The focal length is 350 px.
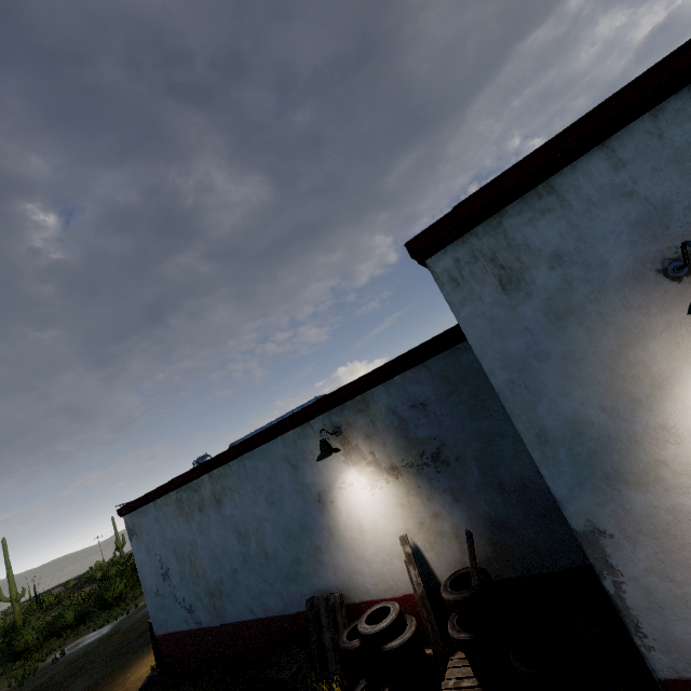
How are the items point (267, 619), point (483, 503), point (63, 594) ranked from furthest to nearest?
point (63, 594) → point (267, 619) → point (483, 503)

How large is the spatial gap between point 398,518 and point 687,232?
197 inches

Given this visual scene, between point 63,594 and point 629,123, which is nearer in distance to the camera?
point 629,123

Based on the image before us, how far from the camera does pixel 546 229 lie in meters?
3.09

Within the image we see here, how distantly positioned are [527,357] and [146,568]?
11072 mm

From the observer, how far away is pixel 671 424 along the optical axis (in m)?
2.69

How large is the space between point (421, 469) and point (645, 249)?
155 inches

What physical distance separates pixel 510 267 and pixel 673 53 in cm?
183

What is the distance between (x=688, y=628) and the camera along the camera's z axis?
2668 millimetres

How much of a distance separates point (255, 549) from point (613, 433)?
274 inches

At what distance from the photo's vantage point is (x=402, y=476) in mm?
5543

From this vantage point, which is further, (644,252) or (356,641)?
(356,641)

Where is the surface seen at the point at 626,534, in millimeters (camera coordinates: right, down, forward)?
(2318, 1562, 2848)

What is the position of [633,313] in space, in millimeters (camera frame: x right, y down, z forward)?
(2328, -258, 2795)

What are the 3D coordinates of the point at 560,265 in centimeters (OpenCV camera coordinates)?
(189, -71, 304)

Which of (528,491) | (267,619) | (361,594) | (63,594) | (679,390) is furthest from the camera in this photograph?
(63,594)

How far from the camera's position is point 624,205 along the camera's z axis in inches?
111

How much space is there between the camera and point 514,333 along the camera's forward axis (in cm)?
324

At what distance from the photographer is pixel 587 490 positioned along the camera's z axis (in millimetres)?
2975

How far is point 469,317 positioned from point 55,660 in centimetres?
2694

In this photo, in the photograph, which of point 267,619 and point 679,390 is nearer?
point 679,390

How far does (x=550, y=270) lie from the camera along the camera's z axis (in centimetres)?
308

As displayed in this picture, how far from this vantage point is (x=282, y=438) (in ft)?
22.3
